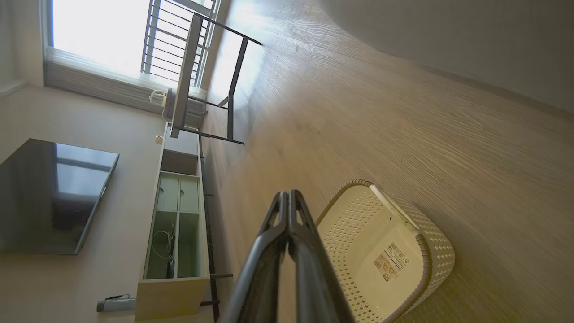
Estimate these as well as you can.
Find the distance between the surface at column 246, row 73 and the camera. Answer in meters. Roughly is fine. Digits only.
Answer: 1.8
the camera and the surface at column 232, row 45 less than 2 metres apart?
Answer: no
Checking: how far is the surface at column 108, row 84 from my camera right now? Answer in meters. Roughly is fine. Digits only.
Answer: 2.7
Using depth, how far is the surface at column 246, row 73 from the surface at column 108, row 84? Answer in meters. Roughly is fine. Digits only.
Answer: 2.2
At what distance from the camera does the surface at column 123, row 135 appear? Answer in meters. Roughly is fine. Digits only.
Answer: 2.4
Give the depth of the surface at column 511, row 282 relative to the camera. Answer in meters. Roughly is fine. Digits only.
Answer: 0.3
Does the surface at column 154, row 130 appear deeper in the image than the surface at column 358, row 77?
Answer: yes
